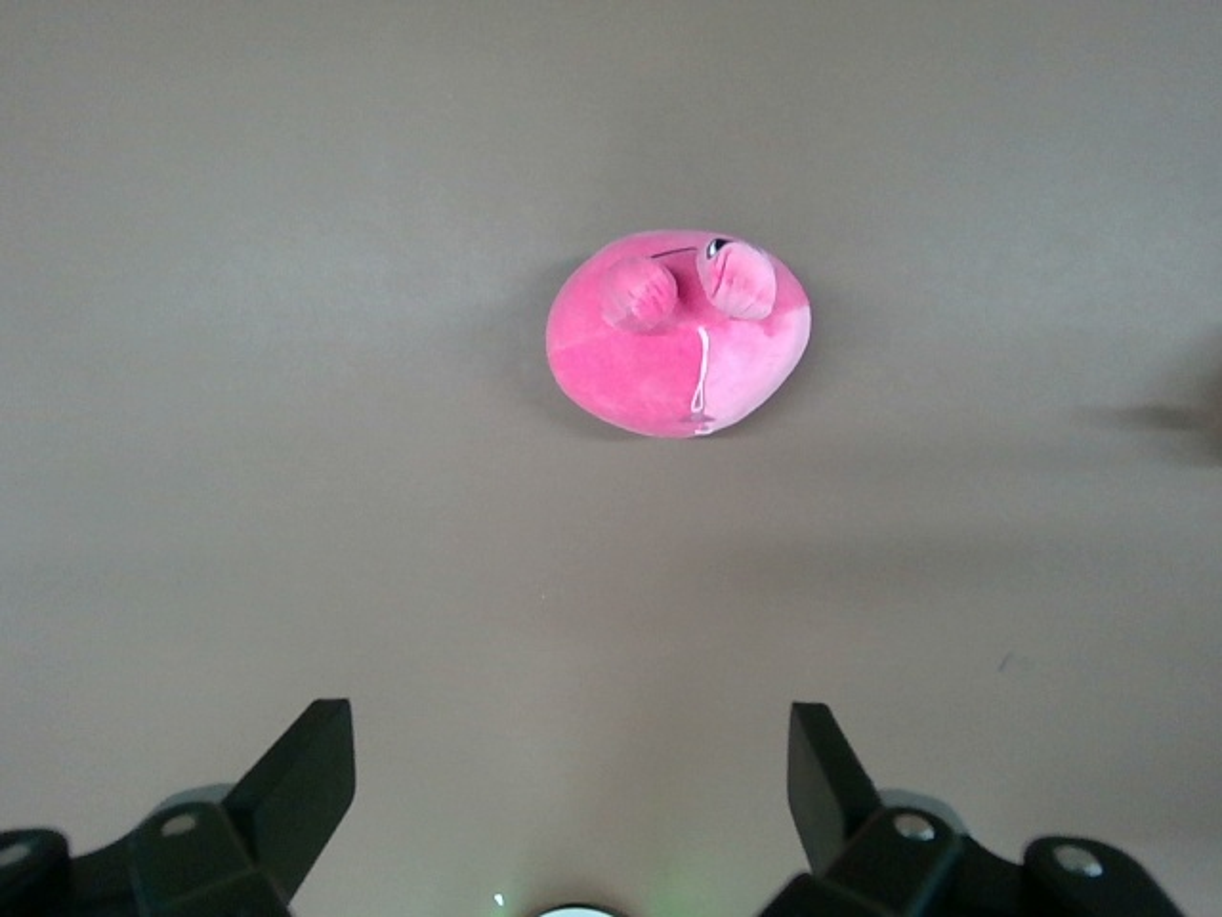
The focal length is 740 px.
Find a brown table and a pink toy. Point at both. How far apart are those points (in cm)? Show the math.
Brown table: pixel (287, 289), depth ~ 62.5 cm
Pink toy: pixel (680, 333), depth ~ 48.1 cm
Gap in the image plane ~ 32.7 cm
Depth gap = 62.5 - 48.1 = 14.4 cm
Distance = sqrt(gap in the image plane**2 + depth gap**2) = sqrt(32.7**2 + 14.4**2) = 35.7 cm
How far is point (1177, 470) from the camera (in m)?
0.624
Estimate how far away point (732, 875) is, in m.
0.699
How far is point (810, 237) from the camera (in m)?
0.605
